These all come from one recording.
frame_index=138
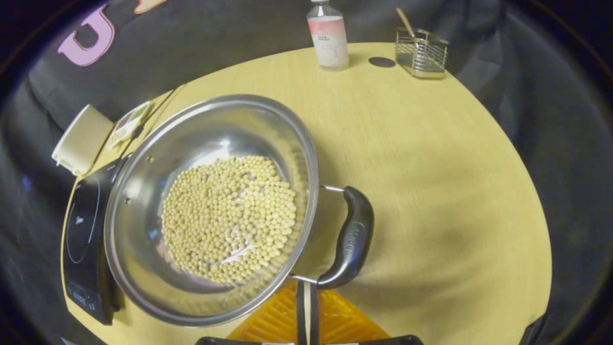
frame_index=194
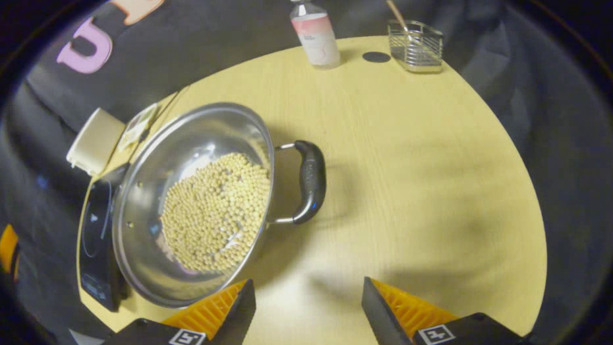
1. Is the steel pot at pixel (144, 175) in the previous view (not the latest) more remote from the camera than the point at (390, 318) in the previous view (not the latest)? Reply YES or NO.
YES
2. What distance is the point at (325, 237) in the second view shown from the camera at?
It's 21.2 centimetres away.
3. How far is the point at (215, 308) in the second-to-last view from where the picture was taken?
Roughly 14.2 centimetres.
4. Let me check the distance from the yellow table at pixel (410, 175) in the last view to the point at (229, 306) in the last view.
They're about 22.8 centimetres apart.
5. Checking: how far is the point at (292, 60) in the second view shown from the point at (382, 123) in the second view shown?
About 30.2 centimetres.
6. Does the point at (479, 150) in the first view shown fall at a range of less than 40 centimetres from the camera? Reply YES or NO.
YES
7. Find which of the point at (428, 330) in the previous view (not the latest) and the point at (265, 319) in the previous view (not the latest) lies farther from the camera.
I think the point at (428, 330) in the previous view (not the latest).
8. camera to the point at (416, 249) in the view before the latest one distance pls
Roughly 18.0 centimetres from the viewpoint.
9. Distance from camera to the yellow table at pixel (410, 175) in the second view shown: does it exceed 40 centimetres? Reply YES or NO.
NO
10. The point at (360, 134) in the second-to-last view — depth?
Depth: 27.4 centimetres.
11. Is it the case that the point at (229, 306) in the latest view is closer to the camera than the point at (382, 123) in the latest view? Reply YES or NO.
YES
